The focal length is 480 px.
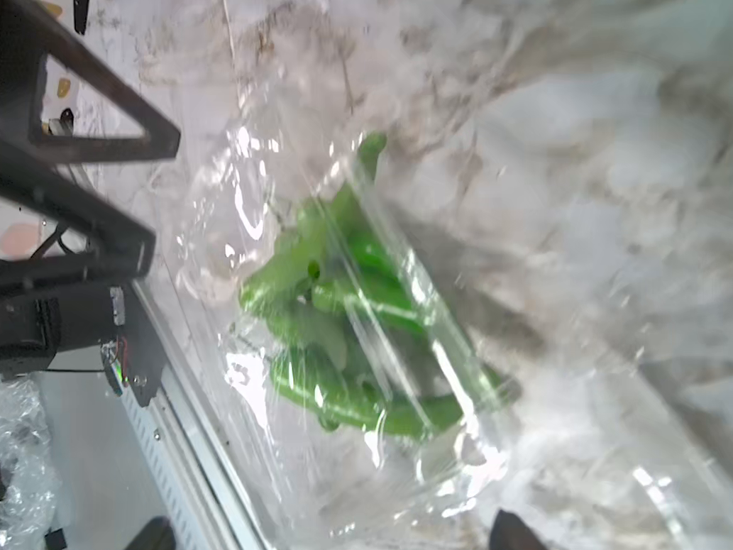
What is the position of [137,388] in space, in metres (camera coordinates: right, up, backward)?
(-0.222, -0.102, -0.447)

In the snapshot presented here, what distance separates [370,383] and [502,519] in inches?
4.62

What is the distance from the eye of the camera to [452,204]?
21.4 centimetres

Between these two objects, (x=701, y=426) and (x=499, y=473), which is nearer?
(x=701, y=426)

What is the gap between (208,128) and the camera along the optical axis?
343mm

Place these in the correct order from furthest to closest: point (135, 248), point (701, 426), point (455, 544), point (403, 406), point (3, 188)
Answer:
point (455, 544)
point (403, 406)
point (701, 426)
point (135, 248)
point (3, 188)

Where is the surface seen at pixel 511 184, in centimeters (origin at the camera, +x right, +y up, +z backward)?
(5.7, 3.4, -19.5)

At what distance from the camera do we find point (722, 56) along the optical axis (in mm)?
150

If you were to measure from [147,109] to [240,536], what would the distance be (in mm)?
292

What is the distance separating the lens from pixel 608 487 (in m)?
0.181

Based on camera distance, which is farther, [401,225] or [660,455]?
[401,225]

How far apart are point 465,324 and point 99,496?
55.8cm

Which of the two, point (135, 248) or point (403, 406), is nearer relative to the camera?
point (135, 248)

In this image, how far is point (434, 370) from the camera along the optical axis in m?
0.214

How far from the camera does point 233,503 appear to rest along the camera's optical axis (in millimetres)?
355

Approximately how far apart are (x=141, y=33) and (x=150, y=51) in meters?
0.027

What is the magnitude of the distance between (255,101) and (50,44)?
0.454 ft

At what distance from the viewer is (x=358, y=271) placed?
0.702 feet

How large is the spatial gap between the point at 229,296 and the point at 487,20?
0.232m

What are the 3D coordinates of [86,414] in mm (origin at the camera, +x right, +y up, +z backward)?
(-353, -164, -577)

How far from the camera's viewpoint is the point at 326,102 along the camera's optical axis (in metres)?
0.261

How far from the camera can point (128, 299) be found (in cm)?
44.8

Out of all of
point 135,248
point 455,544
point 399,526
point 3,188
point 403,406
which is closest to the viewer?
point 3,188
